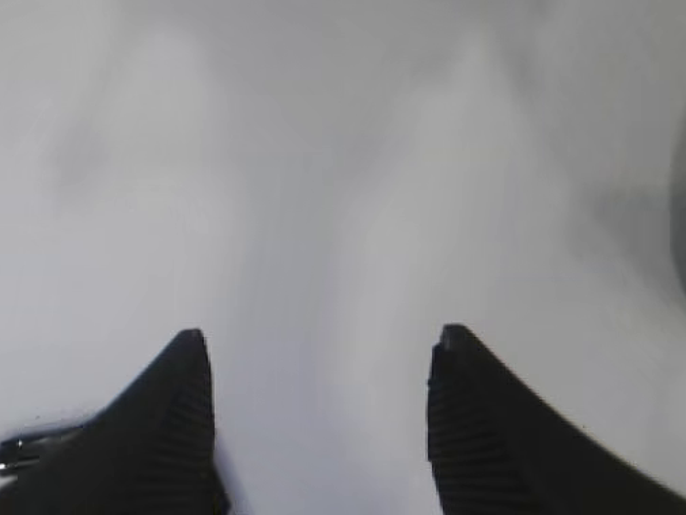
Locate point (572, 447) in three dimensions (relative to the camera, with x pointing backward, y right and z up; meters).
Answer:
(-0.082, 0.027, -0.022)

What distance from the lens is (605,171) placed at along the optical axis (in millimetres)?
262

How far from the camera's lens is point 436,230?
0.26m

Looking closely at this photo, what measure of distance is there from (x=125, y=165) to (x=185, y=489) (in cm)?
18.2

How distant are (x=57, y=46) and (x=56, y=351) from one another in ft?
0.39

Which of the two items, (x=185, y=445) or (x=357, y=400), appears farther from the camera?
(x=357, y=400)

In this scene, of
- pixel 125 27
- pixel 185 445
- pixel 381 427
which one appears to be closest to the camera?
pixel 185 445

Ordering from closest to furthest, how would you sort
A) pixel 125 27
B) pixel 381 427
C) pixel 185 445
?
pixel 185 445 → pixel 125 27 → pixel 381 427

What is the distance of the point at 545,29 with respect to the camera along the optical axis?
0.25 meters

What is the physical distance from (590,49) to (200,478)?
220 mm

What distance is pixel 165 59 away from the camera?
0.25 m

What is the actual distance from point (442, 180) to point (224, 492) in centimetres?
15.0

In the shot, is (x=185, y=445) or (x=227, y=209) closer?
(x=185, y=445)

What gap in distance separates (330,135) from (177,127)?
0.06 m

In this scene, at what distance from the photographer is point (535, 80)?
257 mm

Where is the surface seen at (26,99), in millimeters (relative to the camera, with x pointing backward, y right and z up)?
(-252, -122, 61)

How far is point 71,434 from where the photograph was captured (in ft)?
0.88

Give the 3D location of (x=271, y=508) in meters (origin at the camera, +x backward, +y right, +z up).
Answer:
(-0.276, -0.029, -0.100)

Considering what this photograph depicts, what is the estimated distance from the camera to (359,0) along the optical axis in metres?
0.25

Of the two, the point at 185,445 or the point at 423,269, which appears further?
the point at 423,269

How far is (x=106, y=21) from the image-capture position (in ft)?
0.82

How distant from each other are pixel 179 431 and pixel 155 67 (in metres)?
0.19

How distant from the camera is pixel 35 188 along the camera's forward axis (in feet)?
0.84
